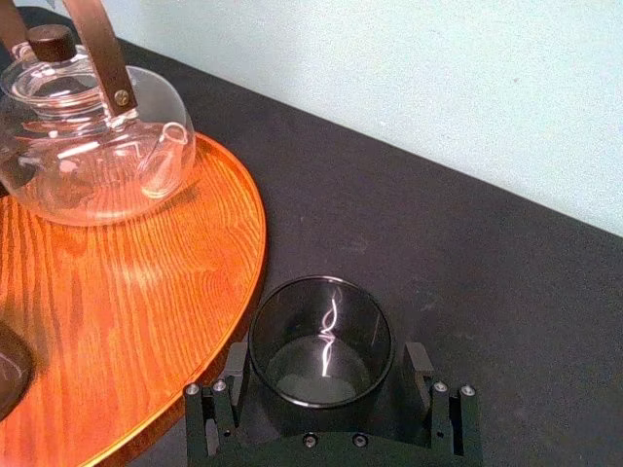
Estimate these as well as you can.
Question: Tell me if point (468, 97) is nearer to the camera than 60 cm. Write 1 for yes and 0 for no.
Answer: 1

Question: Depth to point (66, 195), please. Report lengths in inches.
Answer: about 10.2 in

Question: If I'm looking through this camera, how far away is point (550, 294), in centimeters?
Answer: about 25.2 cm

